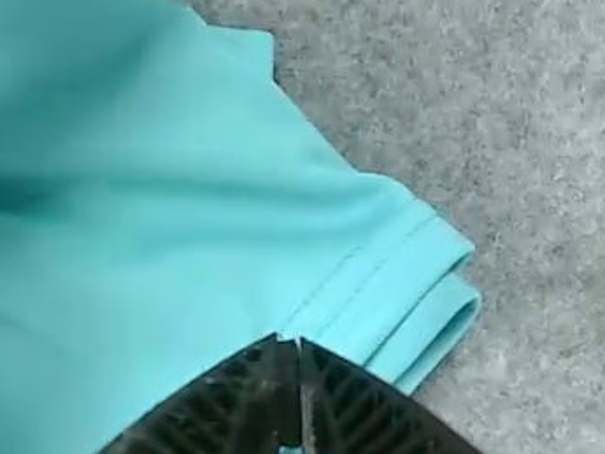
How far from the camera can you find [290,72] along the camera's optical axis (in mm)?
209

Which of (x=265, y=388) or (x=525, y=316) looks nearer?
(x=265, y=388)

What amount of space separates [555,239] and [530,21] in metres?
0.059

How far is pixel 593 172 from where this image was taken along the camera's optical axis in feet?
0.699

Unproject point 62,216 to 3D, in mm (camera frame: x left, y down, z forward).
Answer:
(60, -3, 203)

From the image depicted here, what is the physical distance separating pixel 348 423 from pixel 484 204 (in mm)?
117

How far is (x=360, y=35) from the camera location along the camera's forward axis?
207mm

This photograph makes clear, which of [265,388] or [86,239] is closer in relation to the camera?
[265,388]

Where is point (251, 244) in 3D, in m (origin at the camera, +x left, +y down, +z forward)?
(0.013, 0.005, 0.205)

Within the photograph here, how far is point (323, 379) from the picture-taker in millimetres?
123

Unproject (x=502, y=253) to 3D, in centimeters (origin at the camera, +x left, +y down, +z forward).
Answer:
(-5.5, 0.7, 21.7)

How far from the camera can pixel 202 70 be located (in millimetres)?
207

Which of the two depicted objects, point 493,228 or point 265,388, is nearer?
point 265,388

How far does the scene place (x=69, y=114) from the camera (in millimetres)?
200

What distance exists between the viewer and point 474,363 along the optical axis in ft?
0.730

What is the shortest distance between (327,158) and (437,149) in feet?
0.099

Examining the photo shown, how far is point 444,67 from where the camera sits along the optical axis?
0.684 feet

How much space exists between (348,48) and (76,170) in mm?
75

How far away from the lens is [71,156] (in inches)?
7.92

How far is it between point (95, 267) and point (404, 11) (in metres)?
0.102

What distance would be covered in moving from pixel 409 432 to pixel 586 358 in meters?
0.133
